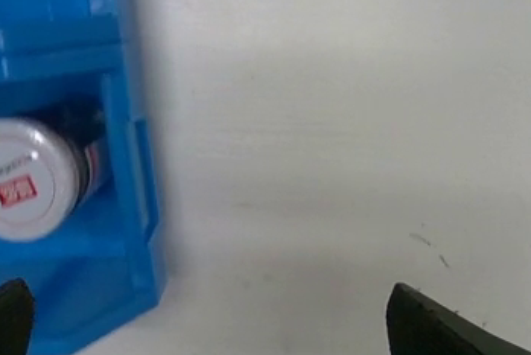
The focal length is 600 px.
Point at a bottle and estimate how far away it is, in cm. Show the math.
Position in the image: (25, 172)
Edges: (21, 117), (43, 235)
Size in pixels = sqrt((43 - 21)**2 + (235 - 117)**2) = 120 px
Actual size ~ 5.9 cm
Depth = focal length * actual size / size in pixels = 600 * 5.9 / 120 = 29.5 cm
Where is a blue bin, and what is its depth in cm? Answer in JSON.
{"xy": [58, 43], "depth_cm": 27.8}
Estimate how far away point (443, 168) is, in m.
0.37
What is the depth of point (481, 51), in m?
0.34
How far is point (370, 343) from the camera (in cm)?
41.3
